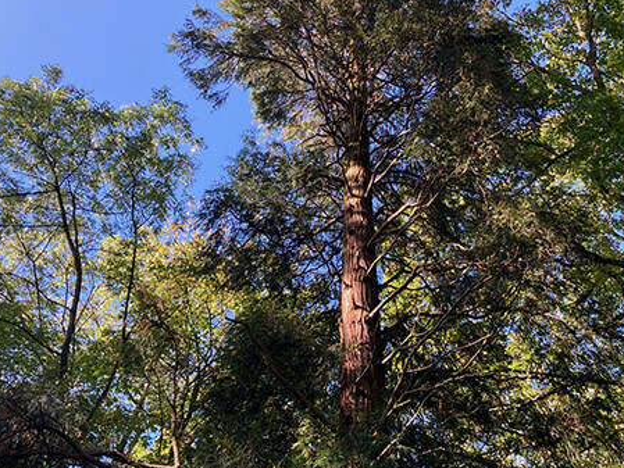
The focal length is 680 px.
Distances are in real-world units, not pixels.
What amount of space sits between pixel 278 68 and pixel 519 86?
92.7 inches

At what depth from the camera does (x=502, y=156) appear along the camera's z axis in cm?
517

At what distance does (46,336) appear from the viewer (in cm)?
871

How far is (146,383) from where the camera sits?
6.48 metres

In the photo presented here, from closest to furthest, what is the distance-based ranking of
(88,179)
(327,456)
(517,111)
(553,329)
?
1. (327,456)
2. (553,329)
3. (517,111)
4. (88,179)

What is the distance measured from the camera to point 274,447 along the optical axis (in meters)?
5.23

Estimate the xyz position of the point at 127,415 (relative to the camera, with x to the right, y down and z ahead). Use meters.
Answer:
(-2.11, 2.09, 8.00)

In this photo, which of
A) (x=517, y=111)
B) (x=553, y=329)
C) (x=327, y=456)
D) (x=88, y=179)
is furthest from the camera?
(x=88, y=179)

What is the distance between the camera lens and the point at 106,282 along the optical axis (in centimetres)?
894

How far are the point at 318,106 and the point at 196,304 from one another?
3058 millimetres

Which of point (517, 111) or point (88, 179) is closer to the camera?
point (517, 111)

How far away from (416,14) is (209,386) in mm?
3712

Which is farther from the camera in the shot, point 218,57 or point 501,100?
point 218,57

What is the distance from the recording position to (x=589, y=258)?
6008mm

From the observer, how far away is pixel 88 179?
8936 mm

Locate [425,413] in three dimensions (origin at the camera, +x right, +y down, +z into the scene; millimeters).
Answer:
(831, 1301, 4901)

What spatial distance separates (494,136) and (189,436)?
3666 mm

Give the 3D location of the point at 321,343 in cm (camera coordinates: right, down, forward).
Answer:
(9, 91, 567)

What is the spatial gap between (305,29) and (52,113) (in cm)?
395

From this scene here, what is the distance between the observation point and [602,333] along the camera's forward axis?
4814mm

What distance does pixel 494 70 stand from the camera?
5899mm

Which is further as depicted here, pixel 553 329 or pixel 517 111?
pixel 517 111

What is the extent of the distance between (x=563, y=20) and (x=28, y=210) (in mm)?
7122
